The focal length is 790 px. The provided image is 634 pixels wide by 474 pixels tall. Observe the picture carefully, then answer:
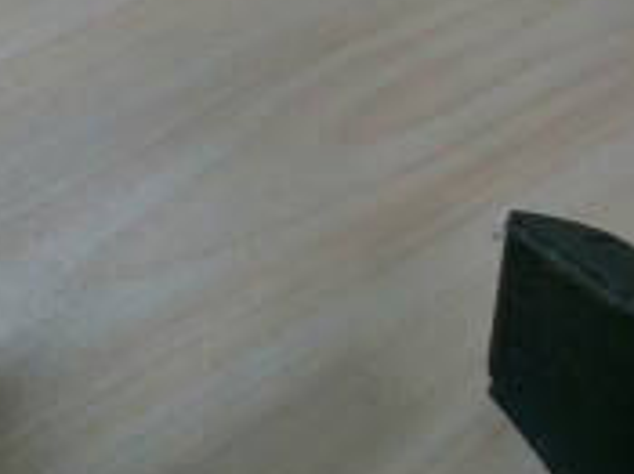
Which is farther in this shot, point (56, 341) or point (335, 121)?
point (335, 121)

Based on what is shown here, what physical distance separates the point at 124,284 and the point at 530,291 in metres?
0.06

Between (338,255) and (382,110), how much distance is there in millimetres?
30

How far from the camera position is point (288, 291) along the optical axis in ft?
0.41

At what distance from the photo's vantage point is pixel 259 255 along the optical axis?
0.12 m

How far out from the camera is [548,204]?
0.462 ft

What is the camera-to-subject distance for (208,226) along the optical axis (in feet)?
0.41

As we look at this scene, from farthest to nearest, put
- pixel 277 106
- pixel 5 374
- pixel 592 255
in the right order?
pixel 277 106 → pixel 5 374 → pixel 592 255

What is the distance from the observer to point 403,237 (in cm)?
13.2

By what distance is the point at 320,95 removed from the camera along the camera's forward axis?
0.14m

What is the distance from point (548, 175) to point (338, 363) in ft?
0.17

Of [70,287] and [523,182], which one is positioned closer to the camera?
[70,287]

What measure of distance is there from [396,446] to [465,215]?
41 mm

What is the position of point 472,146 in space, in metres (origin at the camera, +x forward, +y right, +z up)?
(0.143, 0.026, 0.016)

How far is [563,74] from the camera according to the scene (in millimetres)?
154

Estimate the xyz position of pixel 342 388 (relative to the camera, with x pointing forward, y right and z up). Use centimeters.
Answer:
(11.9, 0.3, -2.2)

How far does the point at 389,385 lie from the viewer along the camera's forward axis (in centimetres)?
12.1

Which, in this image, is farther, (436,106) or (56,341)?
(436,106)

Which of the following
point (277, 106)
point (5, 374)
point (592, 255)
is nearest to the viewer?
point (592, 255)

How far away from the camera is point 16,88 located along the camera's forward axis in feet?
0.42

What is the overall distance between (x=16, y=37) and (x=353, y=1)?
0.06 meters

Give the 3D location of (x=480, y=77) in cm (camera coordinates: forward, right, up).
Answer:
(15.0, 2.9, 2.9)

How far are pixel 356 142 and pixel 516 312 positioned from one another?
56mm
